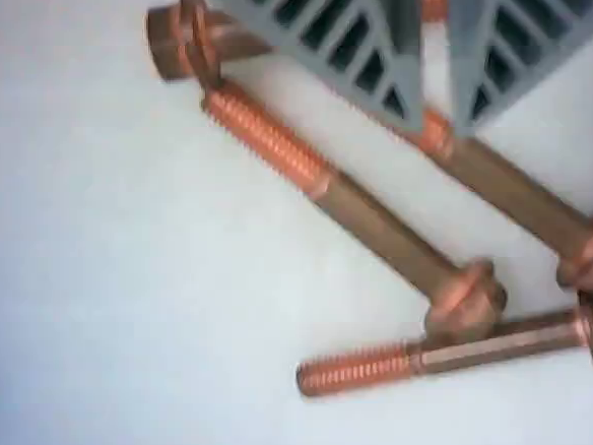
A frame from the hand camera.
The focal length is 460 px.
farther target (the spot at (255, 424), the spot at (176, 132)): The spot at (176, 132).
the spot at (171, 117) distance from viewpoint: 23.2 centimeters.
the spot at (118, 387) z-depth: 18.1 centimeters.
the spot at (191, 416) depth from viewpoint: 18.0 centimeters.
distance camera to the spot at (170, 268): 20.2 centimeters.
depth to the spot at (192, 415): 18.1 centimeters.
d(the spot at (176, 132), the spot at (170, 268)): 7.1 centimeters.
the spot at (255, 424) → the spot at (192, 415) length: 2.5 centimeters.
